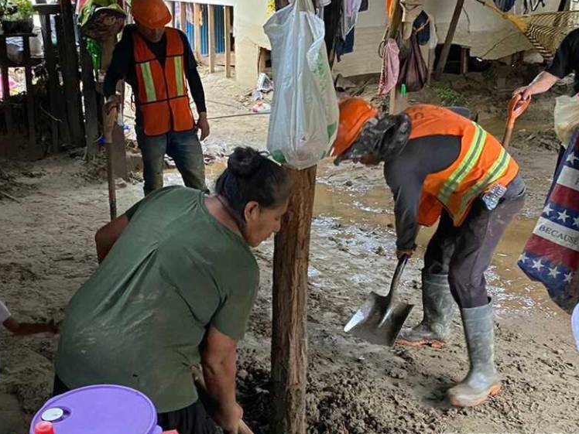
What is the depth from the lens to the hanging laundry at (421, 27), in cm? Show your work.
Edges: (422, 10), (423, 44)
Physical span across the line of sight ≈ 37.7 cm
Span in the image = sqrt((423 - 422)^2 + (44 - 10)^2) = 34 px
Focal length ≈ 660 px
Depth = focal length * physical span / span in the image = 660 * 37.7 / 34 = 731.8 cm
